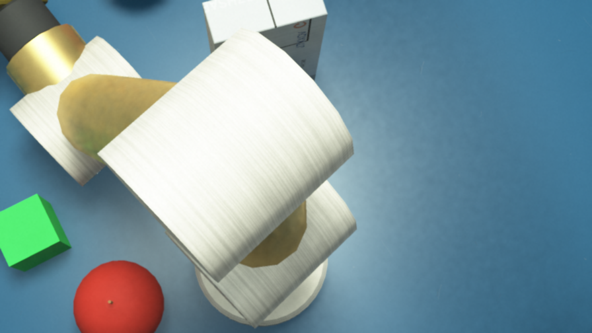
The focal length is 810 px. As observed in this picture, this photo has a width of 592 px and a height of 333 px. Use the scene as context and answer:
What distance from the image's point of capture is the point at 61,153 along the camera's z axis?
665mm

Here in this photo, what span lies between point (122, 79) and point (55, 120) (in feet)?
0.395

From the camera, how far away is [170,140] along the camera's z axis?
0.381 meters

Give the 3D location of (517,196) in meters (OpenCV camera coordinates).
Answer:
(0.211, 0.029, 0.772)

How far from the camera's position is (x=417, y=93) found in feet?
2.596

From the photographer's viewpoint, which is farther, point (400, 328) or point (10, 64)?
point (400, 328)

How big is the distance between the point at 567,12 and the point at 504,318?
314mm

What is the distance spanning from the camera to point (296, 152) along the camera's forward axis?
39.0 cm

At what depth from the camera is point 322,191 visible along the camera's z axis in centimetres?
52.4

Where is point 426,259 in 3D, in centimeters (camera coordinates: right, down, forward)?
(12.2, 8.6, 75.5)

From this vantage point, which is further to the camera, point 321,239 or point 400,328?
point 400,328

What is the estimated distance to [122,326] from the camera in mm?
665

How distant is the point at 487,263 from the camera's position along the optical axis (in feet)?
2.482

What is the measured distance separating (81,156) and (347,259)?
257 millimetres

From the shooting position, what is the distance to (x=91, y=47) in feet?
2.263

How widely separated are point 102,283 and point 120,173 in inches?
12.48

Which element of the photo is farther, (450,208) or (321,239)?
(450,208)
